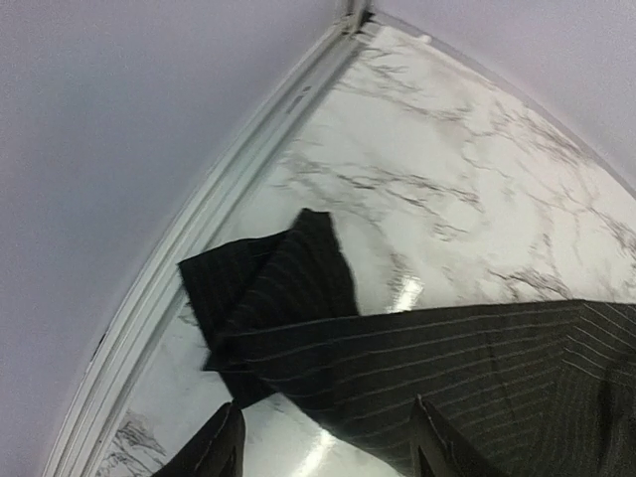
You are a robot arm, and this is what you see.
Seen from the camera, the point at column 553, row 247 lies at a depth of 11 inches.
Measured point to point, the point at column 553, row 247 and the point at column 465, row 304 are 5 inches apart.
From the lens, the point at column 332, row 95 is about 11 inches away.
